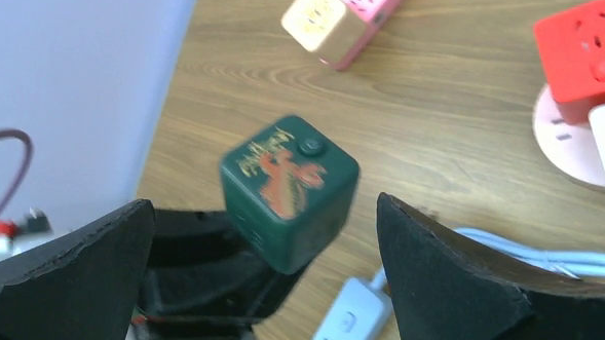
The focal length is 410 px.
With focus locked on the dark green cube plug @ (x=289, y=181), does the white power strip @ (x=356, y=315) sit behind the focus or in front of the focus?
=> behind the focus
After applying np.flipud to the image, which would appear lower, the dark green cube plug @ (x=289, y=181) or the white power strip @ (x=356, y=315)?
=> the dark green cube plug
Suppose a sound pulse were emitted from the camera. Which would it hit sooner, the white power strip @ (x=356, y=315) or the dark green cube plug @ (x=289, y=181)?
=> the dark green cube plug
